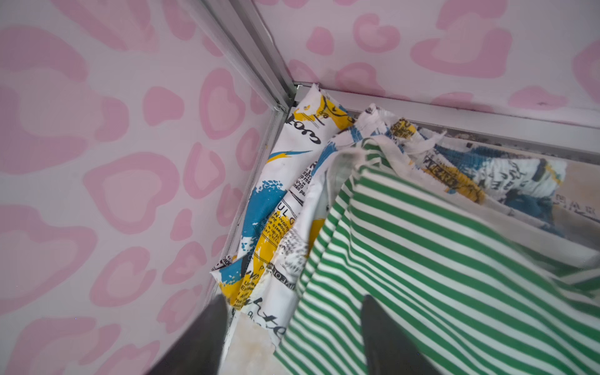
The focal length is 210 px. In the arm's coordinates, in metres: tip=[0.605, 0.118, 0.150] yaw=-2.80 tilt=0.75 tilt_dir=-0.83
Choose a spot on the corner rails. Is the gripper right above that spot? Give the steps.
Corner rails: at (286, 93)
Going straight down, the gripper lands at: (323, 277)
Error right in the image: about -0.058 m
Error up in the image: about 0.207 m
Image right, in the arm's axes = (cos(yaw), sin(yaw)) = (cos(-2.80), sin(-2.80)) = (-0.942, -0.335)
Image up, in the arm's axes = (-sin(yaw), cos(yaw)) = (0.335, -0.942)
Move = error right * image right + error up * image up = -0.058 * (-0.942, -0.335) + 0.207 * (0.335, -0.942) = (0.124, -0.176) m
New position = tip + move = (0.605, 0.118) + (0.124, -0.176) = (0.729, -0.058) m
Length of the move = sqrt(0.124^2 + (-0.176)^2) = 0.215 m
Lined up (within 0.02 m)? 0.215 >= 0.02, so no
